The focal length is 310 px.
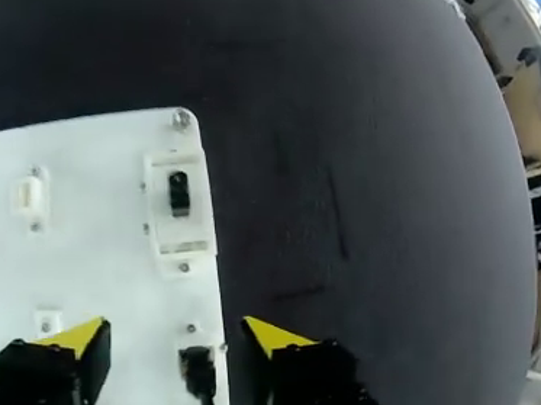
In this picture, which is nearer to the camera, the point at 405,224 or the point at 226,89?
the point at 226,89

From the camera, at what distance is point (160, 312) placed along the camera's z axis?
14.1 centimetres

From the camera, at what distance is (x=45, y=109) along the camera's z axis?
144 mm

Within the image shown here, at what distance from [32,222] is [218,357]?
0.123m

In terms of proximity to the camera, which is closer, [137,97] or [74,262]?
[74,262]

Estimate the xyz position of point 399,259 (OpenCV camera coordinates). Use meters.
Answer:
(0.096, 0.039, 0.208)

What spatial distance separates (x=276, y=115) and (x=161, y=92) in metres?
0.073

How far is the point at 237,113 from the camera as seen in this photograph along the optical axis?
184 mm

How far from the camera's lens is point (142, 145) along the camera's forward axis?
0.501ft

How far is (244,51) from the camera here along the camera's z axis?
195 millimetres

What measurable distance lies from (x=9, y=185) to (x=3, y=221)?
2.1 centimetres

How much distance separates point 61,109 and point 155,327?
5.50 inches

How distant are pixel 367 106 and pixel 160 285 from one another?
19.2 centimetres

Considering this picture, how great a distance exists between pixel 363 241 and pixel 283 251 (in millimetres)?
59

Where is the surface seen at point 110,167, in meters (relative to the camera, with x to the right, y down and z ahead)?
(-0.083, -0.019, 0.145)

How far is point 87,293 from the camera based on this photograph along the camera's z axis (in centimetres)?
13.0

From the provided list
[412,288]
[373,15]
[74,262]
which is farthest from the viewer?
[373,15]

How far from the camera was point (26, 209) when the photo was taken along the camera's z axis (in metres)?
0.114

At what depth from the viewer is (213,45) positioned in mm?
189

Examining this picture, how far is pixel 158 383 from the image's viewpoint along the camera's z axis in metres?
0.134

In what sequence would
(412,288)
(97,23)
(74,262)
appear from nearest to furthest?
(74,262) → (97,23) → (412,288)

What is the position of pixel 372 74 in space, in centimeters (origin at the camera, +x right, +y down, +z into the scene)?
(9.0, -10.4, 23.2)

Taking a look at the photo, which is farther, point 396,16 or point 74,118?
point 396,16
